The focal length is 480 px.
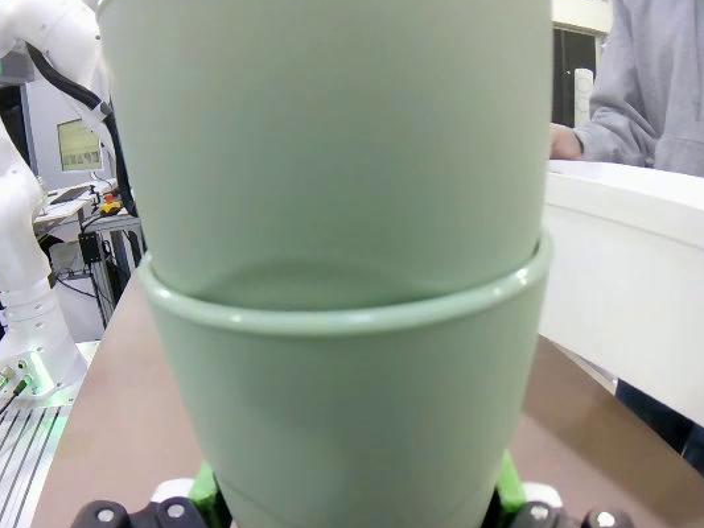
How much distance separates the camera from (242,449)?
3.01 inches

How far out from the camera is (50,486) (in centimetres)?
35.4

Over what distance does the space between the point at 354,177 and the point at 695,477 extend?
45.5 cm

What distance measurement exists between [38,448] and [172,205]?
770 millimetres

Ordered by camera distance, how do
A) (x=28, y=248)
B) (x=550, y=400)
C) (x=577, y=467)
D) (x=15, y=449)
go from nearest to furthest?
(x=577, y=467) → (x=550, y=400) → (x=15, y=449) → (x=28, y=248)

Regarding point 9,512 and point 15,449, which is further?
point 15,449

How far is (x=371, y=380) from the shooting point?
6.5cm

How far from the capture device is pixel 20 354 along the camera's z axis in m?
0.694

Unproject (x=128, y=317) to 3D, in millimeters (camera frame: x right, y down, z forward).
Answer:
(-363, 84, 710)

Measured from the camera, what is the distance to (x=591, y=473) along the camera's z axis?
0.353 meters

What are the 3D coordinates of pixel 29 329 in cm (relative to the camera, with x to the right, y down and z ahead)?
(-57.1, 10.9, 70.1)

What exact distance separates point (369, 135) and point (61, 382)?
890 millimetres

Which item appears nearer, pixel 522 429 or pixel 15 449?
pixel 522 429

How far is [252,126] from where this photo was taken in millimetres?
54

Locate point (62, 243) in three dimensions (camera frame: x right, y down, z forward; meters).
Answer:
(-1.548, -0.131, 2.222)

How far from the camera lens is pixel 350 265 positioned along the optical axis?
0.200 feet

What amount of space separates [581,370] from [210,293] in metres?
0.540

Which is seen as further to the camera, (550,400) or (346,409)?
(550,400)

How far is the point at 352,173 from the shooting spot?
0.056m

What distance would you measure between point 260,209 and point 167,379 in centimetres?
54.7

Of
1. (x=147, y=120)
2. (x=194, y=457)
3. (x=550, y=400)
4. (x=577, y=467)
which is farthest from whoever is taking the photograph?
(x=550, y=400)

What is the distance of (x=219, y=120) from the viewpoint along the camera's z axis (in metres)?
0.055

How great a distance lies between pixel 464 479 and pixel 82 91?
810 millimetres
